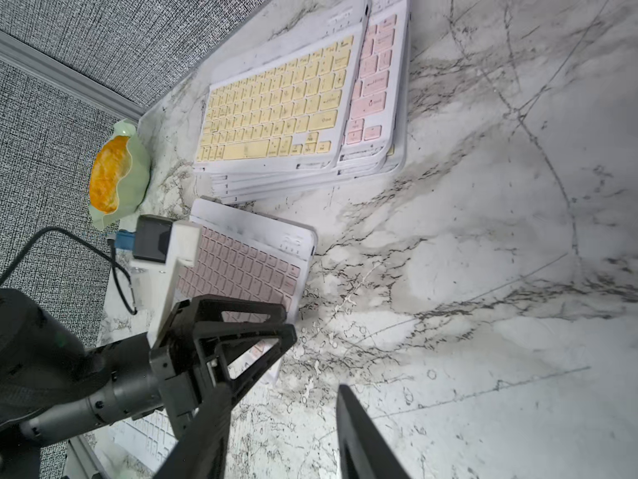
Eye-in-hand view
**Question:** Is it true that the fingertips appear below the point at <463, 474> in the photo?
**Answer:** No.

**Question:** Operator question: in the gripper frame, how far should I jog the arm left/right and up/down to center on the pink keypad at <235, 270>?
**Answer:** Left by 0.06 m, then down by 0.10 m.

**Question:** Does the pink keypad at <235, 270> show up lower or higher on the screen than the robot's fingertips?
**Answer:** Higher.

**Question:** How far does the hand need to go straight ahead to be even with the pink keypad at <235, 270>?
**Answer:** 0.24 m.

